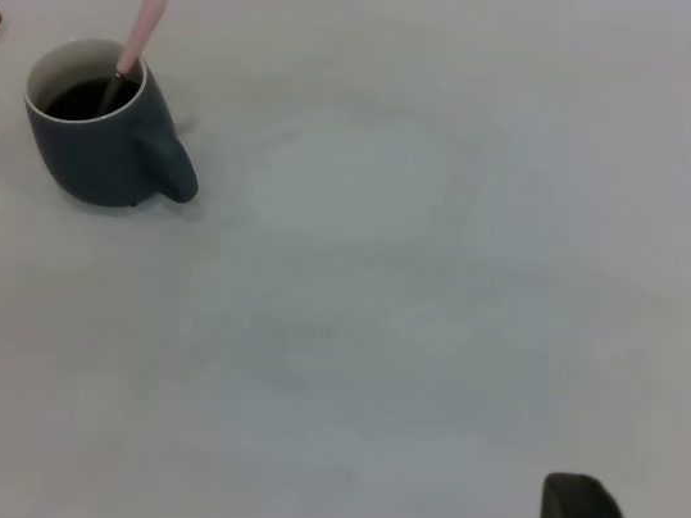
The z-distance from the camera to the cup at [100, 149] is 20.4 in.
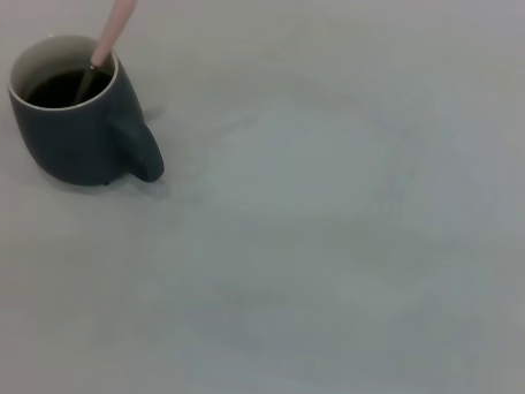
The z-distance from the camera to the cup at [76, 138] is 20.5 in.
